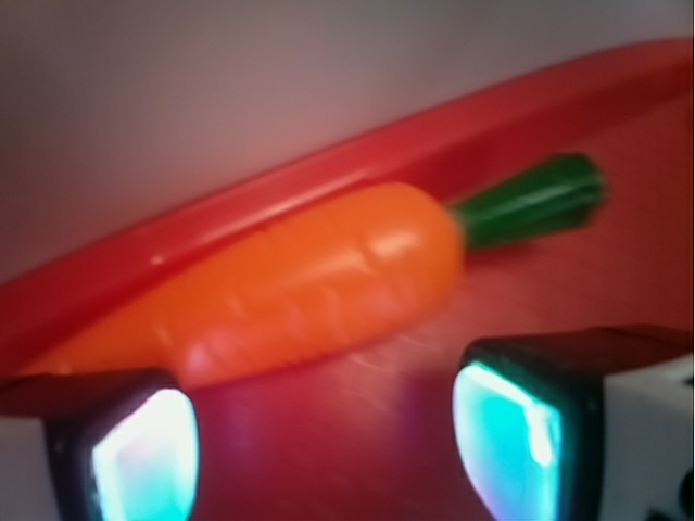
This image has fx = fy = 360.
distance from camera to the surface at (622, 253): 8.8 cm.
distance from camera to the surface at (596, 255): 8.7 cm.
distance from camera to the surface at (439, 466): 7.1 cm.
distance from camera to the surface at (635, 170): 9.6 cm.
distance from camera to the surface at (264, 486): 6.9 cm.
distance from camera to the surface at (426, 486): 7.0 cm.
